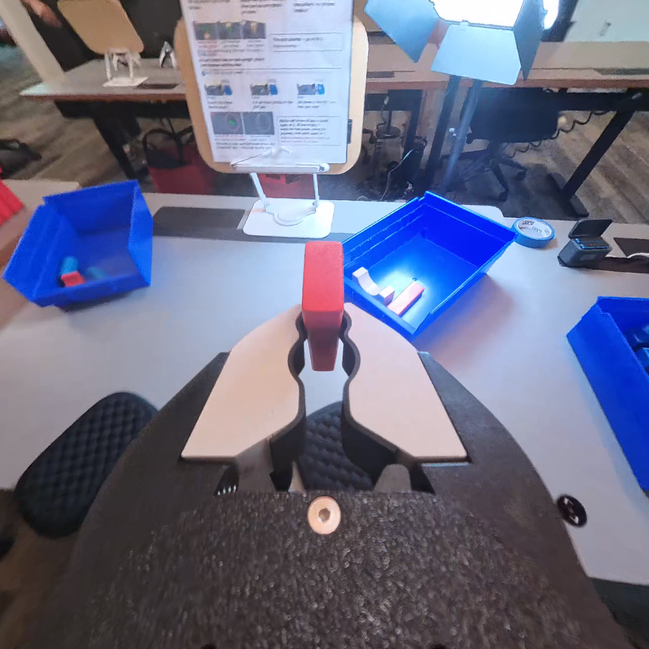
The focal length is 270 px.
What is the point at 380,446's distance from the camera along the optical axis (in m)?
0.066

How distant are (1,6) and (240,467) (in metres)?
5.858

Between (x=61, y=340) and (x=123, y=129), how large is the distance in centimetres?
323.0

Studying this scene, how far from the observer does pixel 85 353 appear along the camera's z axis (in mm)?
508

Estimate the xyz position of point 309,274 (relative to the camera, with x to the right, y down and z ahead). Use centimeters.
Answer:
(-0.6, -1.9, 10.4)

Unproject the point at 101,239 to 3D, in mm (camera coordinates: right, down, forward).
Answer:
(-578, -220, 706)

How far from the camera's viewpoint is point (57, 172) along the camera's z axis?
252.4cm

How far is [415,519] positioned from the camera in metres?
0.049

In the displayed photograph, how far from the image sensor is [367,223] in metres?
0.712

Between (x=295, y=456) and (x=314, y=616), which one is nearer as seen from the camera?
(x=314, y=616)

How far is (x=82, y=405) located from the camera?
0.451 meters

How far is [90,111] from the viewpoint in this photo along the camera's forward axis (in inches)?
67.71

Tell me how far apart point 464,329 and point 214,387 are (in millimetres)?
523

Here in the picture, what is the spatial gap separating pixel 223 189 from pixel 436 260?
209.6cm

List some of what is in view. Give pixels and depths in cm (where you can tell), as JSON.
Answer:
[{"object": "blue bin", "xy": [456, 242], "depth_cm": 60.9}, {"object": "red pillar", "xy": [407, 298], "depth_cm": 53.5}, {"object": "white arch block", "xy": [368, 284]}, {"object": "red block", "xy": [323, 291], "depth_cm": 10.2}]

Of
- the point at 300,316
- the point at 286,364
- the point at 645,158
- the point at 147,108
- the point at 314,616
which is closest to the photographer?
the point at 314,616

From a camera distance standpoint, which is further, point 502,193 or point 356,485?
point 502,193

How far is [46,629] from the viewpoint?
4.1 centimetres
